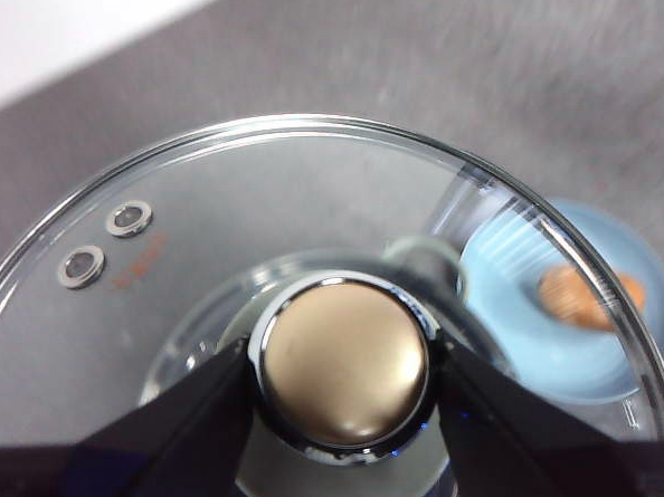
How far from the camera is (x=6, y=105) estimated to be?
0.60 meters

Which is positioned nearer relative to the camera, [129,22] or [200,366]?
[200,366]

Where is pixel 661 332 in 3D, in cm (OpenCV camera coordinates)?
(29.8, 7.6, 45.6)

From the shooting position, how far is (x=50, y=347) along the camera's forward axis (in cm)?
43.3

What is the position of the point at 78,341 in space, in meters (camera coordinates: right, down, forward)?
(-0.203, 0.074, 0.415)

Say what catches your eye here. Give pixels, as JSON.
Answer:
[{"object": "glass lid", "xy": [202, 233]}]

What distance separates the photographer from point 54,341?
428mm

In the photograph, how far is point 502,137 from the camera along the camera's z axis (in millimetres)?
577

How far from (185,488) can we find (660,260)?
21.66 inches

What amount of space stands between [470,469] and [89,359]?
0.39m

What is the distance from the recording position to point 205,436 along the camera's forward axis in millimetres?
90

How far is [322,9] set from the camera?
0.67m

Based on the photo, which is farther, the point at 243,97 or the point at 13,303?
the point at 243,97

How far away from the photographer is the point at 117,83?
615mm

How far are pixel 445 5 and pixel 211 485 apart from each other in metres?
0.71

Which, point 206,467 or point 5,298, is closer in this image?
point 206,467

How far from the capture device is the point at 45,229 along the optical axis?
17.7 cm
